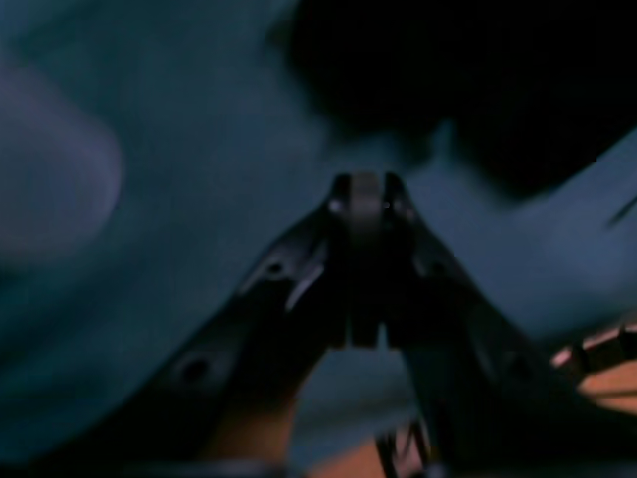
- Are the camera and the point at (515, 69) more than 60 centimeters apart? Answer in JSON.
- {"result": false}
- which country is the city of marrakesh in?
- morocco
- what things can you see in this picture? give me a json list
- ["dark gripper", "blue-teal surface that looks like cloth", "black shape at the top", "pale rounded object", "orange-brown surface with dark markings"]
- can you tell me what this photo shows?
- it's a dim, blurry close-up of a dark gripper over a blue-teal surface that looks like cloth, with a black shape at the top and a pale rounded object on the left.
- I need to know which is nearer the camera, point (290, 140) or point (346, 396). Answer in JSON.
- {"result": "point (346, 396)"}
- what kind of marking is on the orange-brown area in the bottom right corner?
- it has dark, black markings with some lighter bits on it.
